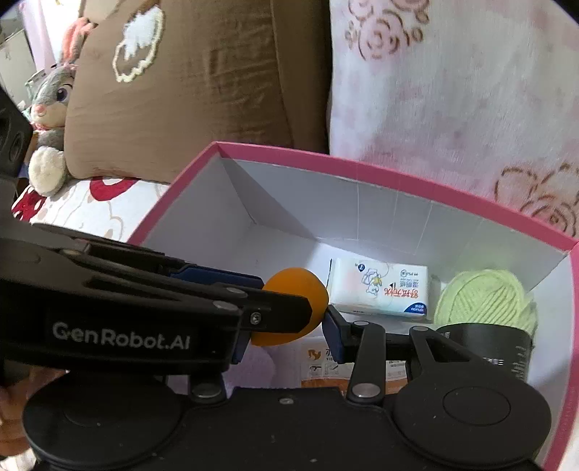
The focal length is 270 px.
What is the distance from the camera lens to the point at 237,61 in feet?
0.574

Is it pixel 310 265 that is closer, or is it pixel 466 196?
pixel 466 196

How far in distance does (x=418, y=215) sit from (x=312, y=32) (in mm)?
171

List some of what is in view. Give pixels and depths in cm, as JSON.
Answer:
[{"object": "brown cushion", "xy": [199, 79], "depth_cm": 19.3}, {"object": "orange ball", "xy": [300, 290], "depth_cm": 13.3}, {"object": "green yarn ball", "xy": [485, 296], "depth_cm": 13.2}, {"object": "white tissue pack", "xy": [380, 290], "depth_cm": 20.0}, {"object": "orange-and-white packet", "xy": [325, 366], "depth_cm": 16.9}, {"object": "open pink box", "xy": [362, 174], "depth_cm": 16.1}]

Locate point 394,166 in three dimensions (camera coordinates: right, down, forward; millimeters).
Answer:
(79, -62, 178)

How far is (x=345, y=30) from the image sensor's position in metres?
0.138

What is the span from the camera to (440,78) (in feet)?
0.376

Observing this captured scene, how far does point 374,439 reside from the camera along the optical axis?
0.132 feet

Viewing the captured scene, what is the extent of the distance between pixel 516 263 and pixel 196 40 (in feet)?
0.996

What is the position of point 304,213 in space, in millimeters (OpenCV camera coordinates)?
(16, -32, 231)

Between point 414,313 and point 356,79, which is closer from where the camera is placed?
point 356,79

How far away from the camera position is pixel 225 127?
220mm

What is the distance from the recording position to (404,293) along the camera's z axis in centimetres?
19.3

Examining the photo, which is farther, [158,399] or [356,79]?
[356,79]

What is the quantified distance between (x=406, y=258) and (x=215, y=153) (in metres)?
0.179

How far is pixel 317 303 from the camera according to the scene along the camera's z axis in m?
0.134

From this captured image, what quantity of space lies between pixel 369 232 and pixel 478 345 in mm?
119

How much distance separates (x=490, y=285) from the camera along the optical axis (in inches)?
5.30
